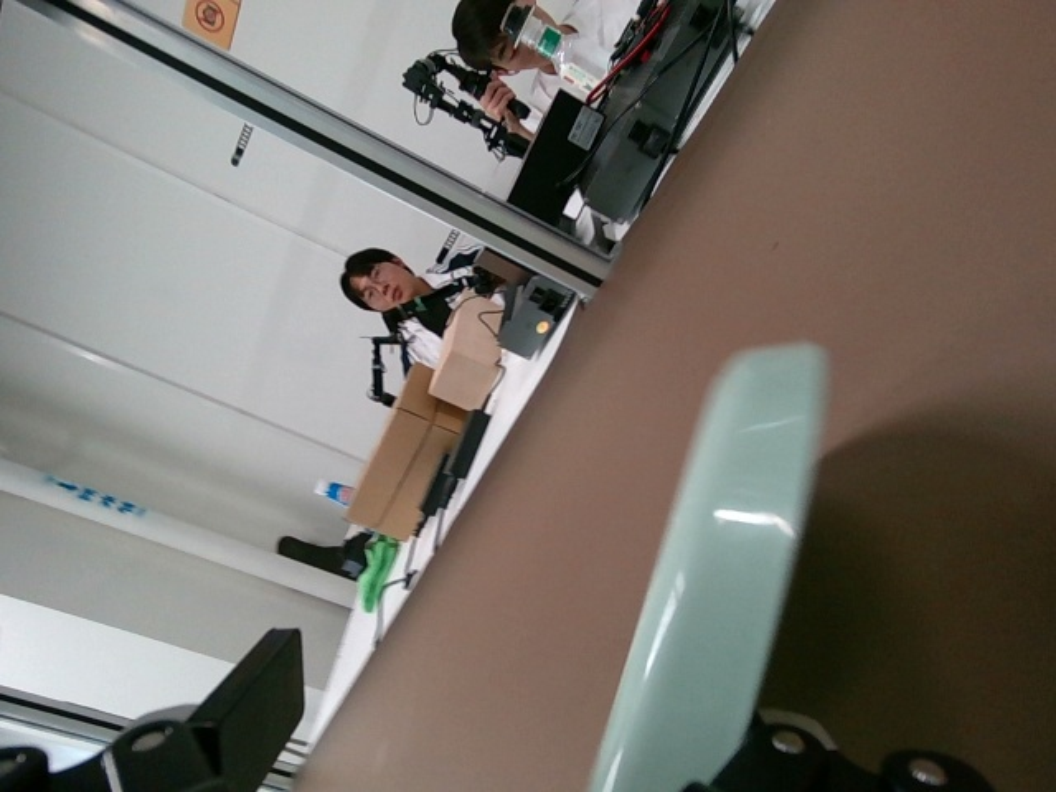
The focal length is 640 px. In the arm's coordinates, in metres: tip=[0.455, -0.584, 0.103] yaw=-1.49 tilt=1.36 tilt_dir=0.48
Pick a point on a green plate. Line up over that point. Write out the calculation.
Green plate: at (726, 546)
Spot straight below the gripper: (835, 757)
Offset right in the image ≈ 0.060 m (measured in the arm's xy plane; from this camera angle, the point appears left of the landing spot)
Offset up in the image ≈ -0.007 m (measured in the arm's xy plane; from this camera angle, the point appears above the landing spot)
Image right, in the arm's axes = (cos(yaw), sin(yaw)) = (cos(-1.49), sin(-1.49)) = (0.081, -0.997)
Image up, in the arm's axes = (-sin(yaw), cos(yaw)) = (0.997, 0.081)
Move = offset right × image right + offset up × image up = 0.060 × (0.081, -0.997) + (-0.007) × (0.997, 0.081) = (-0.002, -0.060) m
New position = tip + move = (0.455, -0.584) + (-0.002, -0.060) = (0.453, -0.644) m
Length of the move = √((-0.002)² + (-0.060)²) = 0.060 m
Lined up before moving (within 0.02 m)? 0.060 ≥ 0.02, so no
